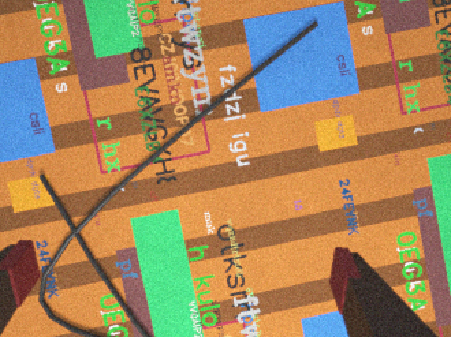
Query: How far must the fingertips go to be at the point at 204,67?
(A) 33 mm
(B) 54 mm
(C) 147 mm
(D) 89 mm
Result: C
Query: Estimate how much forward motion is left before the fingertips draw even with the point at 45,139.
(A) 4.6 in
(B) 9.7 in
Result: A
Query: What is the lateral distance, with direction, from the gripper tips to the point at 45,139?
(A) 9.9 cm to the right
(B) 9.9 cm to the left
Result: B
